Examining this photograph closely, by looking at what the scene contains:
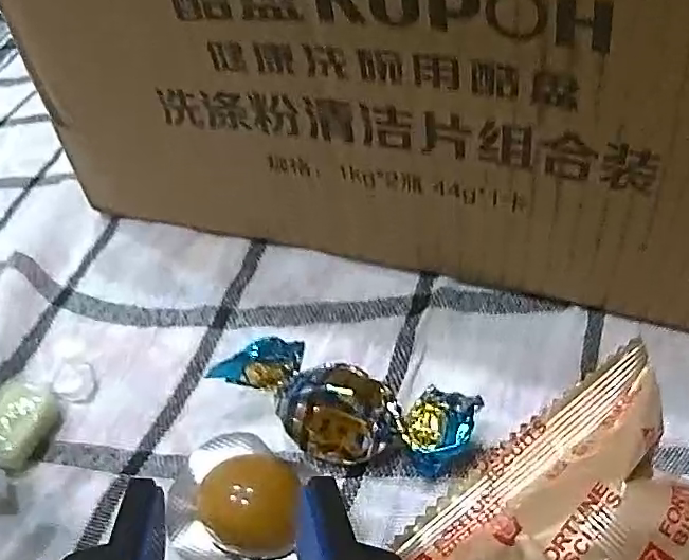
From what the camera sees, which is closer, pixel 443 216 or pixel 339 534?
pixel 339 534

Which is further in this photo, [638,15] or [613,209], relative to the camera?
[613,209]

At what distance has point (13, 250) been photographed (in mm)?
231

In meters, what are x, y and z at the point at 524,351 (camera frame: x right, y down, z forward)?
(0.051, 0.019, 0.177)

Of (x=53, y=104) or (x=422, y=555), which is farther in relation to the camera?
(x=53, y=104)

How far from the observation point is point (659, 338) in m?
0.17

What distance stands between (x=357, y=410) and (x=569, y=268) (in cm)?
7.3

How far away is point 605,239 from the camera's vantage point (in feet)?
0.53

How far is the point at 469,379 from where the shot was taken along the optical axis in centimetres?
17.3

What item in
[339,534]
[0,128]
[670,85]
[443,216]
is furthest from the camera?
[0,128]

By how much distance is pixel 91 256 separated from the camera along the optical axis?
22.2 cm

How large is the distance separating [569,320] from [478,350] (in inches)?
1.17

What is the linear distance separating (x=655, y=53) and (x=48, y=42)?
162 millimetres

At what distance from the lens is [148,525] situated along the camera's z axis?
10.0 cm

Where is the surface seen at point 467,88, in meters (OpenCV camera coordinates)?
(0.029, -0.043, 0.143)

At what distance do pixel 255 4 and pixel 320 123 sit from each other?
0.04 m

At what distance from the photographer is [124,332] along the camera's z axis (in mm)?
196

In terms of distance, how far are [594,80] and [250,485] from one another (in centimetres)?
11.8

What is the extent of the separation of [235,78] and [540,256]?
0.09 metres

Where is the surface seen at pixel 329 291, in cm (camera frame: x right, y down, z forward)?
(-0.4, 0.4, 20.0)

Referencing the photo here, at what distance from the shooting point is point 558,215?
16.1 centimetres

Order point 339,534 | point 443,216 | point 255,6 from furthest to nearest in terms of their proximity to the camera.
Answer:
1. point 443,216
2. point 255,6
3. point 339,534

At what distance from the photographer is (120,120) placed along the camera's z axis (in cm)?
18.9
